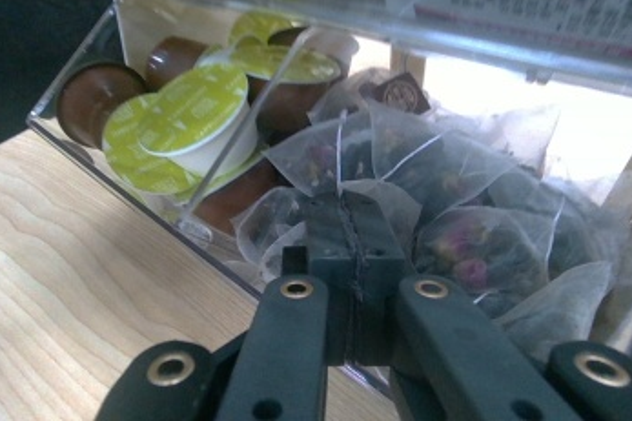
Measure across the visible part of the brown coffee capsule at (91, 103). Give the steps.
Physical size ≈ 4.8 cm
Opposite edges: (68, 133), (122, 65)
Size in pixels = √((122 − 68)² + (133 − 65)²) = 87 px
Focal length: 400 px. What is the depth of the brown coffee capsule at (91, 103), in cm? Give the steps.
Depth = focal length × physical size / size in pixels = 400 × 4.8 / 87 = 22.1 cm
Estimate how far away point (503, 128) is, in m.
0.156
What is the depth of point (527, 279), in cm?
11.5
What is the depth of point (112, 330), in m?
0.201
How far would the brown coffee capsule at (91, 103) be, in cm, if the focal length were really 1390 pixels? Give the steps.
Depth = focal length × physical size / size in pixels = 1390 × 4.8 / 87 = 76.7 cm
